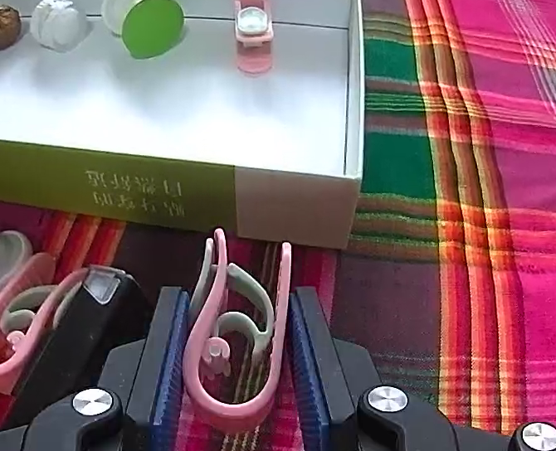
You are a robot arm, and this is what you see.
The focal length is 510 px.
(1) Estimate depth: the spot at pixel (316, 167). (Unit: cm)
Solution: Roughly 19.9 centimeters.
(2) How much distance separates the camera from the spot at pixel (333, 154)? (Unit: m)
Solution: Maybe 0.203 meters.
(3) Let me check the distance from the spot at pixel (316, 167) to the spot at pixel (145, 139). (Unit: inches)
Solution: Estimated: 2.8 inches.
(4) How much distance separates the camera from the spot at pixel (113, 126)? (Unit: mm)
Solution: Somewhere near 212 millimeters.
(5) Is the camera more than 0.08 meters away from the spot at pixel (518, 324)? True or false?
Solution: true
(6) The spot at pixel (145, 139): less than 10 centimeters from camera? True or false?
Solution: false
